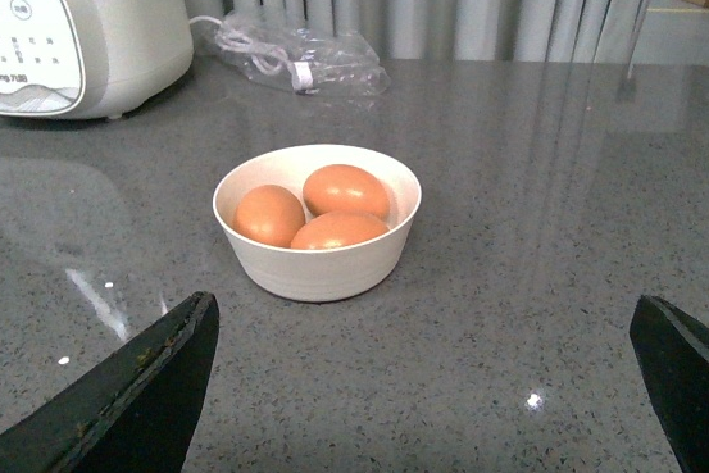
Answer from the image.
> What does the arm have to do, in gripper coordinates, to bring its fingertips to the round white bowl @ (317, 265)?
1.5 in to the left, 3.5 in down, 5.0 in forward
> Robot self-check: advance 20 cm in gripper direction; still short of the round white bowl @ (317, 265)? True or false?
False
